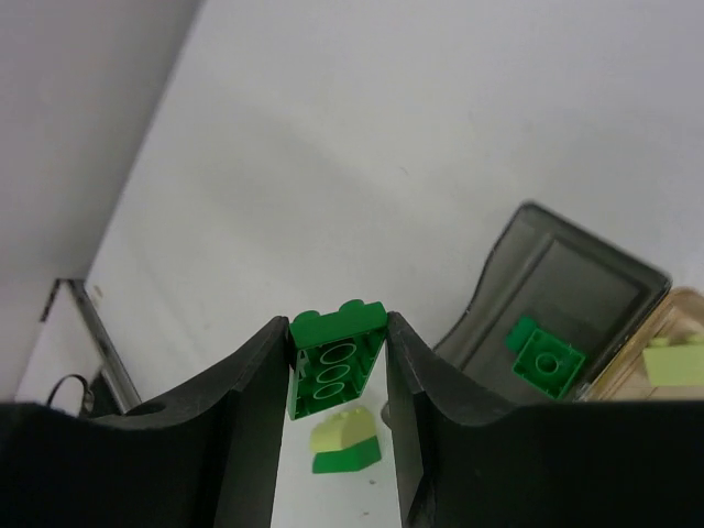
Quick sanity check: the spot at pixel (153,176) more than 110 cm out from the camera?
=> no
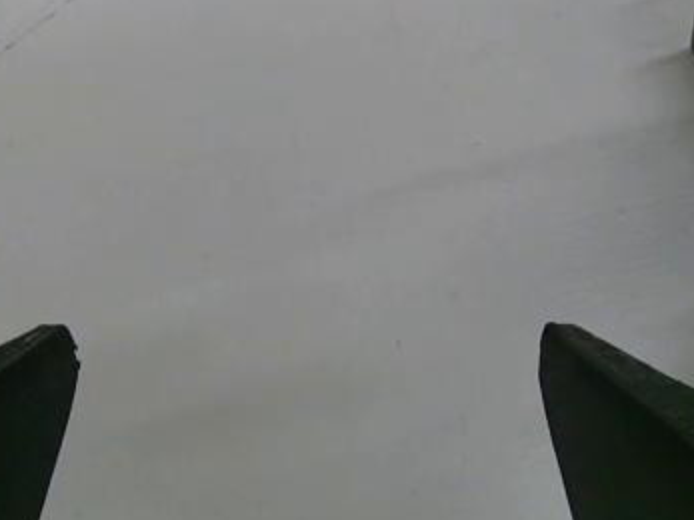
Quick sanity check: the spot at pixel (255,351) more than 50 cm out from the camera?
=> no
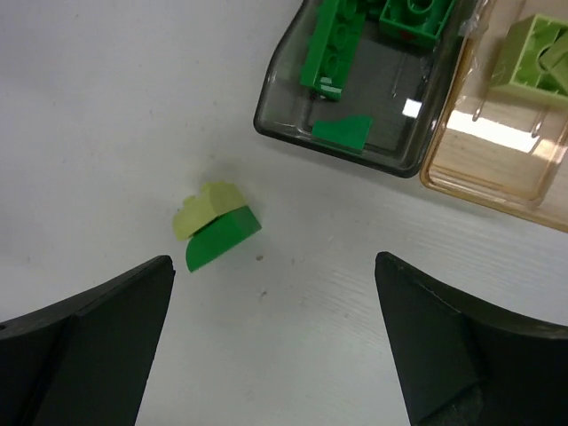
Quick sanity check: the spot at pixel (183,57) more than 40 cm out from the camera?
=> no
